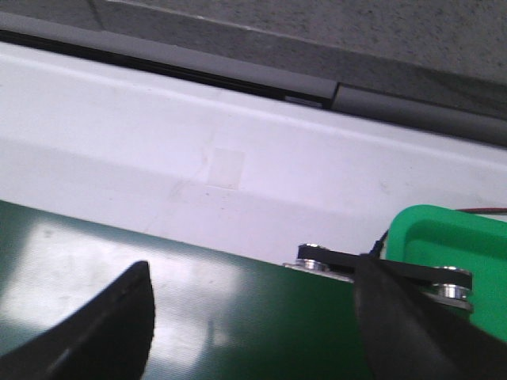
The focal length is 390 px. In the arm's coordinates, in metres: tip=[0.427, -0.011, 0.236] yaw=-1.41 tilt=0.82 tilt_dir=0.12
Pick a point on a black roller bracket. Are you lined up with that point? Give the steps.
Black roller bracket: pixel (380, 264)
Where the gripper would land, going straight down: (252, 334)
Gap right in the picture ≈ 0.031 m
Gap up in the picture ≈ 0.003 m
Picture right, in the arm's axes = (cos(yaw), sin(yaw)) = (cos(-1.41), sin(-1.41)) = (0.160, -0.987)
Picture up, in the arm's axes = (-sin(yaw), cos(yaw)) = (0.987, 0.160)
Move = gap right * picture right + gap up * picture up = 0.031 * (0.160, -0.987) + 0.003 * (0.987, 0.160) = (0.008, -0.030) m
Goal = tip + move = (0.427, -0.011) + (0.008, -0.030) = (0.435, -0.041) m
Distance to move = sqrt(0.008^2 + (-0.030)^2) = 0.031 m
Lined up (within 0.02 m)? 0.031 >= 0.02, so no
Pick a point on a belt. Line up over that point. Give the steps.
Belt: pixel (199, 316)
Where the gripper would land, going straight down: (252, 334)
Gap right in the picture ≈ -0.035 m
Gap up in the picture ≈ 0.012 m
Picture right, in the arm's axes = (cos(yaw), sin(yaw)) = (cos(-1.41), sin(-1.41)) = (0.160, -0.987)
Picture up, in the arm's axes = (-sin(yaw), cos(yaw)) = (0.987, 0.160)
Move = gap right * picture right + gap up * picture up = -0.035 * (0.160, -0.987) + 0.012 * (0.987, 0.160) = (0.006, 0.036) m
Goal = tip + move = (0.427, -0.011) + (0.006, 0.036) = (0.433, 0.025) m
Distance to move = sqrt(0.006^2 + 0.036^2) = 0.036 m
Lined up already (within 0.02 m)? 0.036 >= 0.02, so no
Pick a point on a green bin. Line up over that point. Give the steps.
Green bin: pixel (459, 237)
Where the gripper would land, going straight down: (252, 334)
Gap right in the picture ≈ 0.176 m
Gap up in the picture ≈ 0.079 m
Picture right, in the arm's axes = (cos(yaw), sin(yaw)) = (cos(-1.41), sin(-1.41)) = (0.160, -0.987)
Picture up, in the arm's axes = (-sin(yaw), cos(yaw)) = (0.987, 0.160)
Move = gap right * picture right + gap up * picture up = 0.176 * (0.160, -0.987) + 0.079 * (0.987, 0.160) = (0.106, -0.161) m
Goal = tip + move = (0.427, -0.011) + (0.106, -0.161) = (0.533, -0.172) m
Distance to move = sqrt(0.106^2 + (-0.161)^2) = 0.193 m
Lined up already (within 0.02 m)? 0.193 >= 0.02, so no
